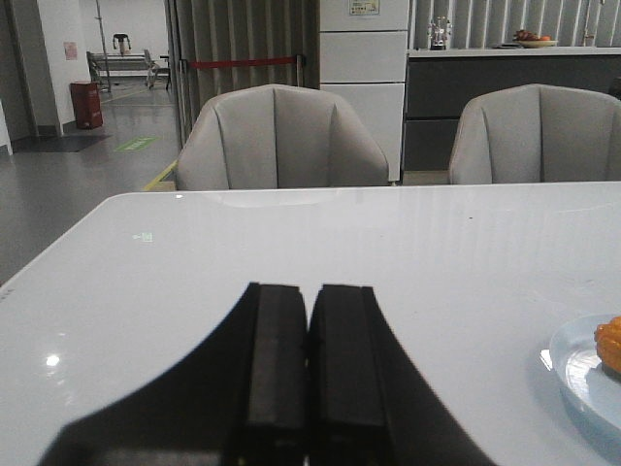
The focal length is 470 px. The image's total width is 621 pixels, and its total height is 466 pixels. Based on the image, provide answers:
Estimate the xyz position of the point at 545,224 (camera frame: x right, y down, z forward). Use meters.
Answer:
(0.351, 0.020, 0.718)

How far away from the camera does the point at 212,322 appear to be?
48.1 cm

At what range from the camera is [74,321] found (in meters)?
0.488

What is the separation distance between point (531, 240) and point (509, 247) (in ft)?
0.151

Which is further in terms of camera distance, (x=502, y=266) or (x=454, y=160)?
(x=454, y=160)

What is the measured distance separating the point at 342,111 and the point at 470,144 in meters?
0.307

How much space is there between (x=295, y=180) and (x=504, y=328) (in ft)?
2.489

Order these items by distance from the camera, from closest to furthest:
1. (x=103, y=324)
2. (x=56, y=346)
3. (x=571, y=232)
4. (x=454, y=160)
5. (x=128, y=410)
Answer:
(x=128, y=410)
(x=56, y=346)
(x=103, y=324)
(x=571, y=232)
(x=454, y=160)

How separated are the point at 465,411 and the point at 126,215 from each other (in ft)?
2.030

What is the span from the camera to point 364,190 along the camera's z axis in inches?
34.96

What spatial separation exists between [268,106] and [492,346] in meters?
0.859

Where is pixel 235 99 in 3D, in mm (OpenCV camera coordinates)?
(-180, -266, 1131)

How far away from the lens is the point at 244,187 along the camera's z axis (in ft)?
3.718

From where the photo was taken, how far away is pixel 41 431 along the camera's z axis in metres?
0.348

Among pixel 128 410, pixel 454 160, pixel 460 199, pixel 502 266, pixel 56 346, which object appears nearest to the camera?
pixel 128 410

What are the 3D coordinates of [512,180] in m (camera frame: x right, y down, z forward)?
(0.451, -0.070, 1.072)

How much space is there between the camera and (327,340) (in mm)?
91

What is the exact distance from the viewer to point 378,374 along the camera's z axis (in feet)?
0.268

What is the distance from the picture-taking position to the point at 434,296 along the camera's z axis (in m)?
0.521

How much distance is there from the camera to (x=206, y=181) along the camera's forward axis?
1.057m

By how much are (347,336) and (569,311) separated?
1.574 ft

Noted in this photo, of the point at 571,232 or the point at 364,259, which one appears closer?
the point at 364,259

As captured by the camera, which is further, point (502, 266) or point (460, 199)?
point (460, 199)
